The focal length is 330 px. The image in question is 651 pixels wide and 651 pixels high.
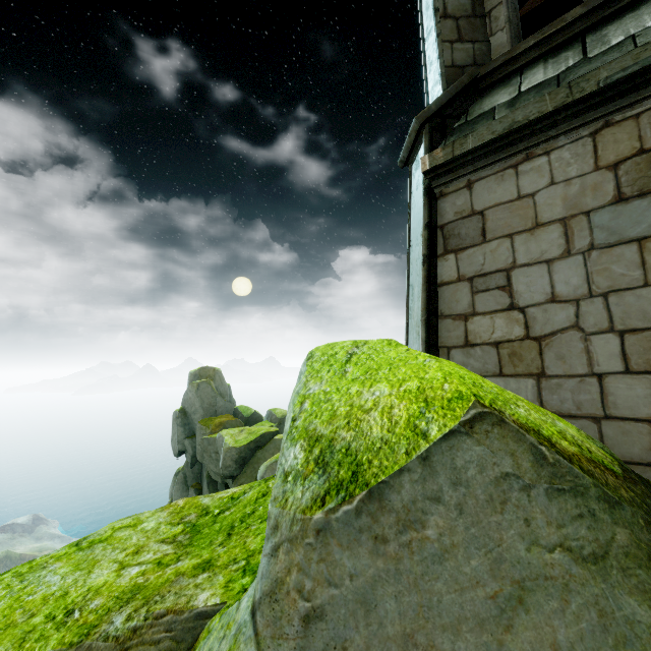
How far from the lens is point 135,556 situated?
1.81 metres

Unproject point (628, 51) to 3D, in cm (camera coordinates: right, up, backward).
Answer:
(263, 238, -283)

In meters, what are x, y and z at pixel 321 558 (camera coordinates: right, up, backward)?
(-0.01, -0.75, -1.04)

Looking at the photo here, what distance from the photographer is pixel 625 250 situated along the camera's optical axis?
2.70 m

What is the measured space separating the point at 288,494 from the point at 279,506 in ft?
0.16

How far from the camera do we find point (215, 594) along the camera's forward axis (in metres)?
1.42

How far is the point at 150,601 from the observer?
1.46m

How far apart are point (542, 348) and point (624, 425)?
0.82 metres

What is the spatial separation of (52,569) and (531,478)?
94.9 inches

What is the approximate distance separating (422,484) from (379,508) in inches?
6.4

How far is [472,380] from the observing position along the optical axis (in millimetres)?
1429

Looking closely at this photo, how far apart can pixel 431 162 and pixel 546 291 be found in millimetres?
1930

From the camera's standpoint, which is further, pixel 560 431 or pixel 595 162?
pixel 595 162

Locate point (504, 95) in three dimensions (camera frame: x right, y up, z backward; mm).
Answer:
(2048, 2643, -3734)

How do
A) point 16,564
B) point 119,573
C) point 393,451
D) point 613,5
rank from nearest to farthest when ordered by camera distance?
point 393,451
point 119,573
point 613,5
point 16,564

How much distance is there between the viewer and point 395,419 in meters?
1.29

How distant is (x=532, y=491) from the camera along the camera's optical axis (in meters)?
1.07

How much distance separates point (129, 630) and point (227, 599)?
0.41 metres

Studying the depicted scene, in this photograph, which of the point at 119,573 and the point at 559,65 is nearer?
the point at 119,573

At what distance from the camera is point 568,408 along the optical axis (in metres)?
2.87

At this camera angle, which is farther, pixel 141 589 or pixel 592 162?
pixel 592 162

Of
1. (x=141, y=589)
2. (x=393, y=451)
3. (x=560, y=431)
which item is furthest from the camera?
(x=141, y=589)

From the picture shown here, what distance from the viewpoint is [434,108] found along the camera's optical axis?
156 inches
